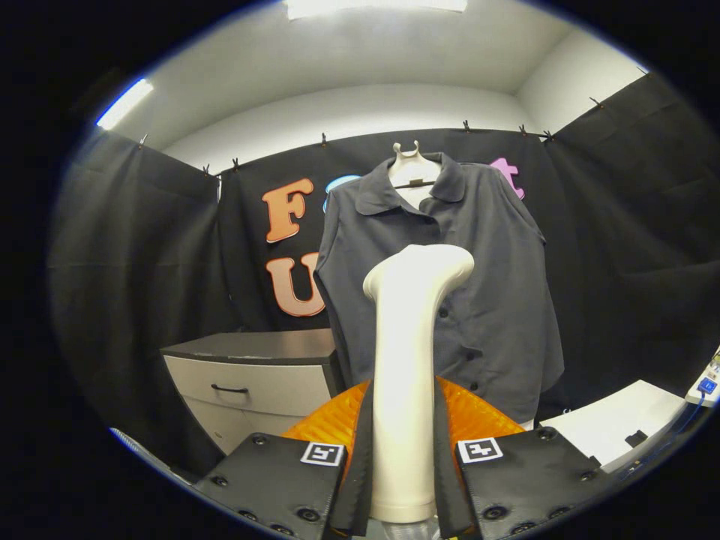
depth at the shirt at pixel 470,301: 42.2 cm
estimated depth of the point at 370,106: 173.3 cm
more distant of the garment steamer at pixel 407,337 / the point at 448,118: The point at 448,118
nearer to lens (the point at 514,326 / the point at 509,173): The point at 514,326
